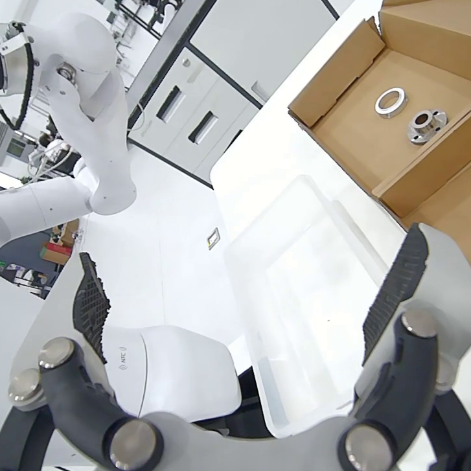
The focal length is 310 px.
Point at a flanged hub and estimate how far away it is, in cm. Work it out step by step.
Position in the image: (424, 125)
Edges: (409, 139), (440, 111)
Apparent size = sqrt((440 - 409)^2 + (139 - 111)^2) = 42 px
Physical size: about 5.7 cm
Distance = focal length * physical size / apparent size = 310 * 5.7 / 42 = 42.1 cm
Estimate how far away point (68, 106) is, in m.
0.39
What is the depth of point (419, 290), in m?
0.08
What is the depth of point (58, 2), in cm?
487.0
